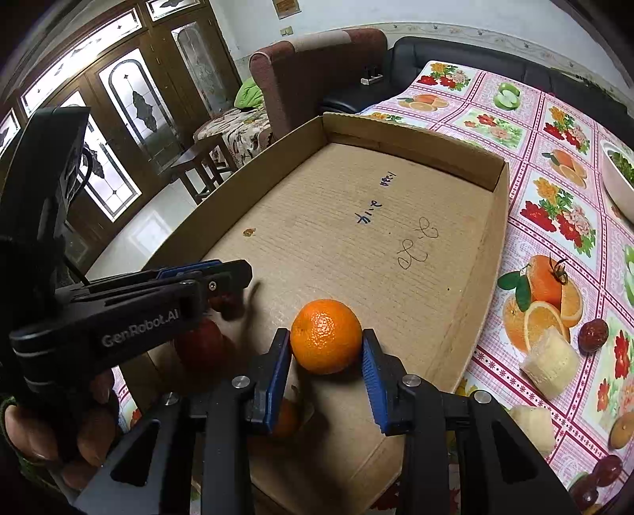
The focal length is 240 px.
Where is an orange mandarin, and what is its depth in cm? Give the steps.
Pixel: (325, 336)
Opposite edges: (326, 299), (326, 374)
Size in the image = 374 − 299 = 75 px
Actual size ≈ 3.5 cm
Distance from the camera = focal length × actual size ÷ size in the image = 240 × 3.5 ÷ 75 = 11.2 cm
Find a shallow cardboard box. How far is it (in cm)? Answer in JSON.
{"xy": [492, 245], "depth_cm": 12.6}
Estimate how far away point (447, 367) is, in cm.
10.1
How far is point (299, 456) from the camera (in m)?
0.103
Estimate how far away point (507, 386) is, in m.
0.101
